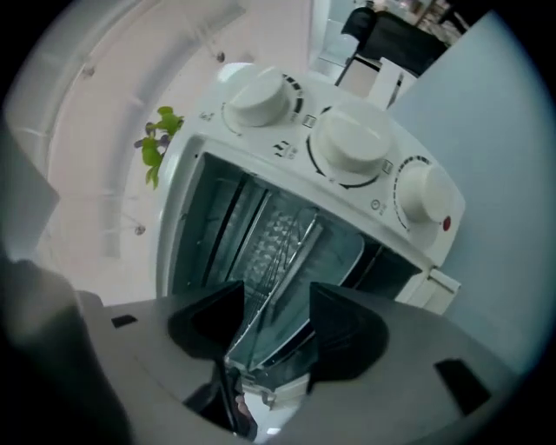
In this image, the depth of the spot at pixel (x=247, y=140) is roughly 7 centimetres.
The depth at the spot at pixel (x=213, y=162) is 10 centimetres.
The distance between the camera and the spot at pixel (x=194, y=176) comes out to 9 centimetres.
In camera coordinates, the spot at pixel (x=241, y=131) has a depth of 7 centimetres.
